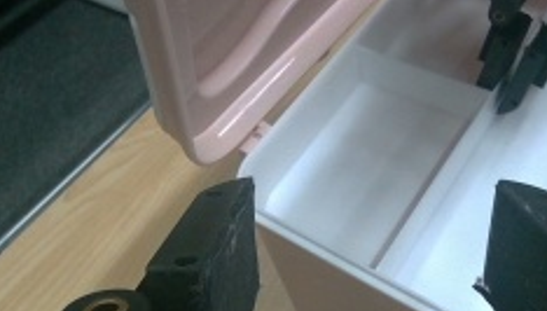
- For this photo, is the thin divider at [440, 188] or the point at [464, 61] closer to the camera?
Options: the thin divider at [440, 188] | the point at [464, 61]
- the thin divider at [440, 188]
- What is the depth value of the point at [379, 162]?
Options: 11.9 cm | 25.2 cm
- 25.2 cm
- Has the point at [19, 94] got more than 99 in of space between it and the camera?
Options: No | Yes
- No
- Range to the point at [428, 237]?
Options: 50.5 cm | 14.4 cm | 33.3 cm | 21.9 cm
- 21.9 cm
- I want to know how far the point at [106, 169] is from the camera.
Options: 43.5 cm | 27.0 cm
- 43.5 cm
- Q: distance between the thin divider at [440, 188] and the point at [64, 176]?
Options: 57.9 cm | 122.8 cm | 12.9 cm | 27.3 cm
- 122.8 cm
